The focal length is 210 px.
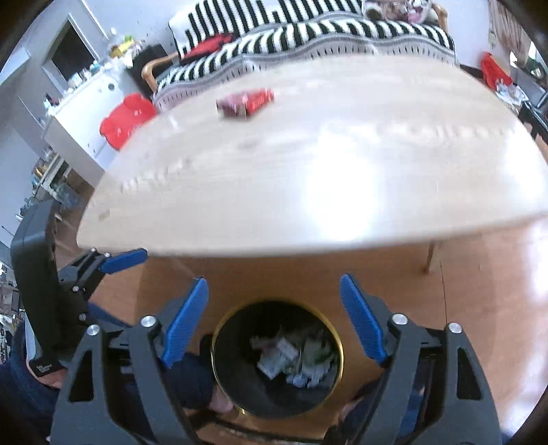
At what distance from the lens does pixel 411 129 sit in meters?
0.221

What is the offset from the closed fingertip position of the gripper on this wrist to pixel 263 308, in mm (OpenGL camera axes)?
(-26, -144, -291)

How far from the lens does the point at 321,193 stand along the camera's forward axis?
21.7 cm

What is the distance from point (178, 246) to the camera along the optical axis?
0.247 metres

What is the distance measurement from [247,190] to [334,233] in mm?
120

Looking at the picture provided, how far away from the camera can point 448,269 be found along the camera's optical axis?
1.566 ft

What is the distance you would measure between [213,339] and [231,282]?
34.8 centimetres

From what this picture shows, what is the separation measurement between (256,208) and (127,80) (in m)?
1.813

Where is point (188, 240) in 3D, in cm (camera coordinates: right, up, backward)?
(-10.7, -2.0, -24.6)

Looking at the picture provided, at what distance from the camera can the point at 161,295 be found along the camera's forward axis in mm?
769

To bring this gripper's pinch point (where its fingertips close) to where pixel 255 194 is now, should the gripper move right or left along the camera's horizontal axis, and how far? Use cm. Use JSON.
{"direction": "left", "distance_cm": 2.4}

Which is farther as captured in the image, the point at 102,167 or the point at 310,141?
the point at 102,167

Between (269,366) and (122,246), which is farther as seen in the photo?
(269,366)

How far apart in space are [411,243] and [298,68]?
48.8 cm

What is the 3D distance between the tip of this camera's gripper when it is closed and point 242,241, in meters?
0.099

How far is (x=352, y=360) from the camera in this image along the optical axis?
46.2 cm

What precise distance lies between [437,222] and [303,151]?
0.592 feet

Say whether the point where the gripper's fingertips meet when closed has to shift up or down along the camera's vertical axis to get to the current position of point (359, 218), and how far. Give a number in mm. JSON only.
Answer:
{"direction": "up", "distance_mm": 42}

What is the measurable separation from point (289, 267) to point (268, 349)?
0.894ft

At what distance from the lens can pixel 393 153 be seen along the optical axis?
0.695 feet

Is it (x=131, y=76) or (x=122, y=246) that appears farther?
(x=131, y=76)

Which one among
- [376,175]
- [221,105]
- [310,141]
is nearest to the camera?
[376,175]

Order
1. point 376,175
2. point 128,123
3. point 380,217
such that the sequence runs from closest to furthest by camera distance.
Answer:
point 380,217, point 376,175, point 128,123

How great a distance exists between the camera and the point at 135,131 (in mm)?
637

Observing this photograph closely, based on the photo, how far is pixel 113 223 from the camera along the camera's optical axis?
1.134ft

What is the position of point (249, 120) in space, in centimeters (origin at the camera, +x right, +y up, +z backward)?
(-4.5, 18.5, -34.1)

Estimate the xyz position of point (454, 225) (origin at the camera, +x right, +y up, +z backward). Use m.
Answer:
(0.176, -0.001, -0.149)
